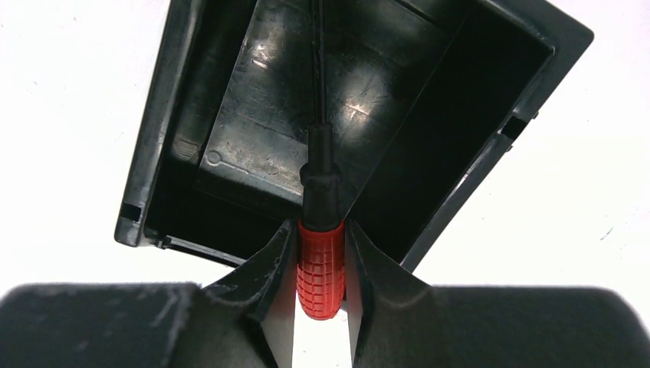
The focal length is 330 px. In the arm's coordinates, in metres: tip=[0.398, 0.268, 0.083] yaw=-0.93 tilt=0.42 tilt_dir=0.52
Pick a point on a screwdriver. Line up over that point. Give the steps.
Screwdriver: pixel (321, 268)
Spot straight below the gripper: (322, 226)
Gap right in the picture ≈ -0.002 m
Gap up in the picture ≈ -0.006 m
Picture right, in the arm's axes = (cos(yaw), sin(yaw)) = (cos(-0.93), sin(-0.93)) = (0.598, -0.802)
Picture up, in the arm's axes = (-sin(yaw), cos(yaw)) = (0.802, 0.598)
Move = gap right * picture right + gap up * picture up = -0.002 * (0.598, -0.802) + (-0.006) * (0.802, 0.598) = (-0.006, -0.002) m
Target = tip + move = (0.398, 0.268) + (-0.006, -0.002) = (0.392, 0.266) m
Distance to move = sqrt((-0.006)^2 + (-0.002)^2) = 0.006 m
Lined up before moving (within 0.02 m)? 0.006 < 0.02, so yes
